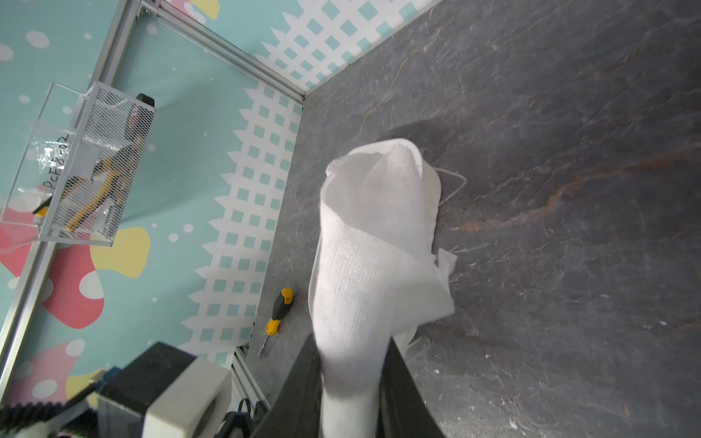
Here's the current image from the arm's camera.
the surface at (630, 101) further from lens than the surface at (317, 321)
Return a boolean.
True

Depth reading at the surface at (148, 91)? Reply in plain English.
The estimated depth of the surface at (148, 91) from the camera is 0.565m.

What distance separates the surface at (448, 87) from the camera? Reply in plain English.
The estimated depth of the surface at (448, 87) from the camera is 0.341m.

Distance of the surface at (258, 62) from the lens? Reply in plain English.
The depth of the surface at (258, 62) is 0.692m.

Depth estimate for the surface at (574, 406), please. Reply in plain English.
The surface at (574, 406) sits 0.185m from the camera.

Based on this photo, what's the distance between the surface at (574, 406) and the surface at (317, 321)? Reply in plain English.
From the surface at (574, 406) to the surface at (317, 321) it is 0.238m.

